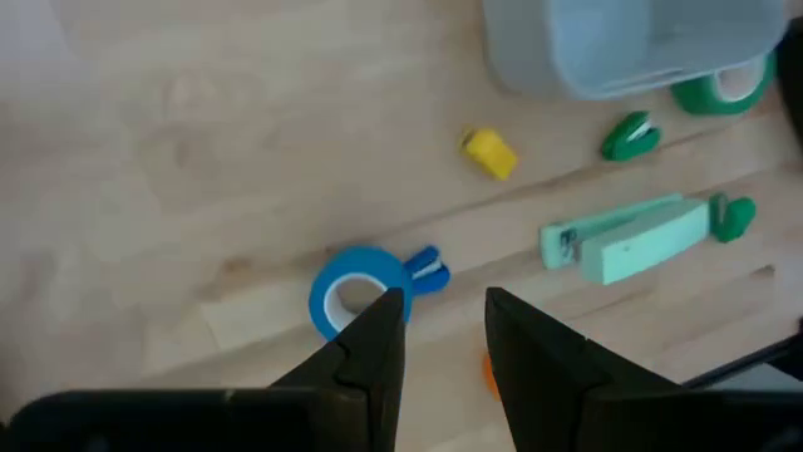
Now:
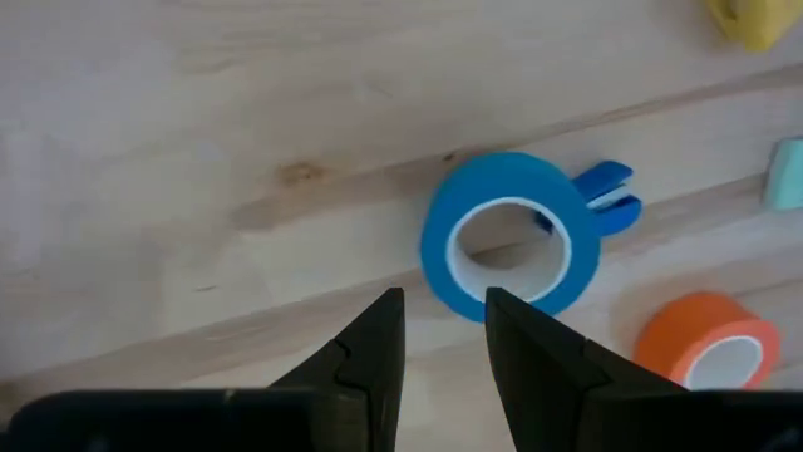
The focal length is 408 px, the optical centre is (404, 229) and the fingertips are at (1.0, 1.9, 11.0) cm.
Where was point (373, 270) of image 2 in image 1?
[283, 324]
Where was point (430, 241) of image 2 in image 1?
[310, 302]
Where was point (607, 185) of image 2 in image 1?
[424, 261]
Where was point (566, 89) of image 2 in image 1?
[394, 206]
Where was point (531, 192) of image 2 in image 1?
[373, 270]
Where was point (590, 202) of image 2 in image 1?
[415, 274]
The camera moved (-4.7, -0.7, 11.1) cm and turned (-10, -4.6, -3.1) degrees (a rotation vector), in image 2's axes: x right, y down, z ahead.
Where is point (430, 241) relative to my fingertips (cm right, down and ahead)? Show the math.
Same point in image 1: (310, 302)
Lens distortion: small
With the camera's turn undone = (310, 302) rotated by (10, 4.6, 3.1) degrees = (343, 225)
Disparity in x = 343 - 430 = -87 px
Pixels from centre = 343 - 404 = -61 px
Depth = (focal length * move right - pixels from centre * move ahead) / disparity = (408 * (-4.7) - (-61) * 11.1) / (-87) = (-1917.6 - (-677.1)) / (-87) = -1240.5 / (-87) = 14.3 cm
Right of the camera = (x - centre x) * depth / focal length = (430 - 404) * 14.3 / 408 = 0.9 cm
Down from the camera = (y - centre y) * depth / focal length = (241 - 229) * 14.3 / 408 = 0.4 cm
Offset = (right, down, depth) - fingertips = (0.9, 0.4, 14.3) - (1.0, 1.9, 11.0) = (-0.1, -1.5, 3.3) cm
If I closed now, would that point be between the fingertips? no
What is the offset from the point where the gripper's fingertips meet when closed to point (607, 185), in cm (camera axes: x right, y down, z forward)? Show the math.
Same point in image 1: (424, 261)
Lens distortion: small
With the camera's turn undone = (424, 261) rotated by (10, 4.6, 3.1) degrees = (457, 192)
Disparity in x = 457 - 607 = -150 px
Pixels from centre = 457 - 404 = 53 px
Depth = (focal length * move right - pixels from centre * move ahead) / disparity = (408 * (-4.7) - 53 * 11.1) / (-150) = (-1917.6 - 588.3) / (-150) = -2505.9 / (-150) = 16.7 cm
Right of the camera = (x - centre x) * depth / focal length = (607 - 404) * 16.7 / 408 = 8.3 cm
Down from the camera = (y - centre y) * depth / focal length = (185 - 229) * 16.7 / 408 = -1.8 cm
Offset = (right, down, depth) - fingertips = (8.3, -1.8, 16.7) - (1.0, 1.9, 11.0) = (7.3, -3.7, 5.7) cm
If I closed now, would that point be between the fingertips? no
